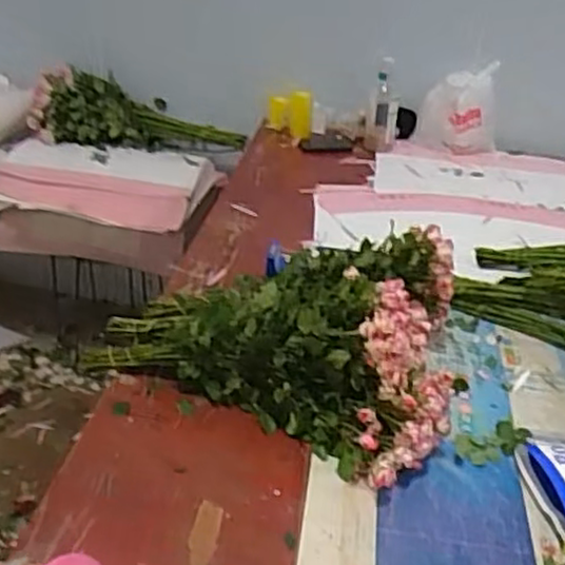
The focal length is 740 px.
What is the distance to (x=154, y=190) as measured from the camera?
6.311 feet

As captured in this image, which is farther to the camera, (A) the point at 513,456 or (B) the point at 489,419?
(B) the point at 489,419

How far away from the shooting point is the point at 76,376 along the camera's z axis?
2.187 meters

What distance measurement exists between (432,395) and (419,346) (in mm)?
130

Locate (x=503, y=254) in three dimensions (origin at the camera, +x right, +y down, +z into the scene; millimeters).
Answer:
(416, -50, 1387)

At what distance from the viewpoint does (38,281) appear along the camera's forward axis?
247.3 cm

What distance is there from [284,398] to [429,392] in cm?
20.1

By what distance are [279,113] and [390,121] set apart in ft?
0.992

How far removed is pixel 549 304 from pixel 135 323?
71.3cm

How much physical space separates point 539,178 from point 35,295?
1.613 metres

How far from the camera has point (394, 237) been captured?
1201 mm

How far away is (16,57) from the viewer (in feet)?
7.074

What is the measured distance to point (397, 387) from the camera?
96.4 cm

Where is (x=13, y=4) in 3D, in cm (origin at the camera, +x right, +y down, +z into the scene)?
(-72.9, -74.6, 210.3)

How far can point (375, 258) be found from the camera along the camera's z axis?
1.190 m

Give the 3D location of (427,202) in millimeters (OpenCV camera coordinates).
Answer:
(337, -180, 1726)

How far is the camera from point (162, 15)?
205.9 cm

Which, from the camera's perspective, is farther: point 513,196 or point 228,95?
point 228,95

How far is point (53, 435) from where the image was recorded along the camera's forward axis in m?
2.011

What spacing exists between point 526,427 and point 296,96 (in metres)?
1.203

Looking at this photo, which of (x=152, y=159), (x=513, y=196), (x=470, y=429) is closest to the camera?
(x=470, y=429)

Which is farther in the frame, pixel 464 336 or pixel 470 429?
pixel 464 336

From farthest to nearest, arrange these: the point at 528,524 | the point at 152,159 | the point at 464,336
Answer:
the point at 152,159
the point at 464,336
the point at 528,524
